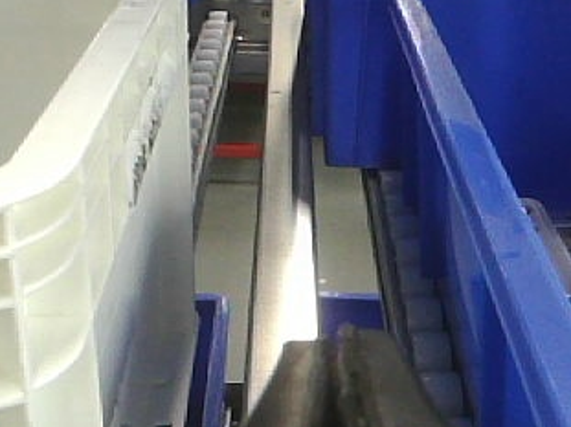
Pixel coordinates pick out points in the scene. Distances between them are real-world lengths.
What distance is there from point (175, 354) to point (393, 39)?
1.024 ft

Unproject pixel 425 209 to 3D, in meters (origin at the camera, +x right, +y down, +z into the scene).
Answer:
(0.088, -0.002, 0.571)

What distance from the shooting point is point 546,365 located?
0.250 meters

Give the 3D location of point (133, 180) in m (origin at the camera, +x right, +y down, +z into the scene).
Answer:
(-0.049, -0.011, 0.297)

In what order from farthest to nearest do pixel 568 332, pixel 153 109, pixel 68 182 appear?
1. pixel 153 109
2. pixel 568 332
3. pixel 68 182

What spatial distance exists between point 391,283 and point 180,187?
198mm

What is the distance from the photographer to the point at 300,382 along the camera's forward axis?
11.0cm

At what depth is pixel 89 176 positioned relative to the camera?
0.221 m

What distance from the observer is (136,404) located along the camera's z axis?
426 mm

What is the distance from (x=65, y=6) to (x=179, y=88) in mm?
101

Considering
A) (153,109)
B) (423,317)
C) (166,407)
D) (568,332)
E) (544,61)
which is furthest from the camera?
(544,61)

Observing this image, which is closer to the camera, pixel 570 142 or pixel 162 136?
pixel 162 136

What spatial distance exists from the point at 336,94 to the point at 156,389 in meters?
0.323

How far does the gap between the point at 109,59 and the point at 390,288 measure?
1.152 feet

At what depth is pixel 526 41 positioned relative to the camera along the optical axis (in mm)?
637

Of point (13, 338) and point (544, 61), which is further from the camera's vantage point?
point (544, 61)

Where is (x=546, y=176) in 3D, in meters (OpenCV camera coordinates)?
(0.199, -0.028, 0.687)

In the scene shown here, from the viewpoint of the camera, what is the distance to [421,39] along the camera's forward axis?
512 mm

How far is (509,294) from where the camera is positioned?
0.282 metres

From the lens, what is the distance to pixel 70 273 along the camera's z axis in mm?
215

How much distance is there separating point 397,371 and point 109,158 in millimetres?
159

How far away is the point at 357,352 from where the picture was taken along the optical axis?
0.112 metres

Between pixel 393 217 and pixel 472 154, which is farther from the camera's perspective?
pixel 393 217
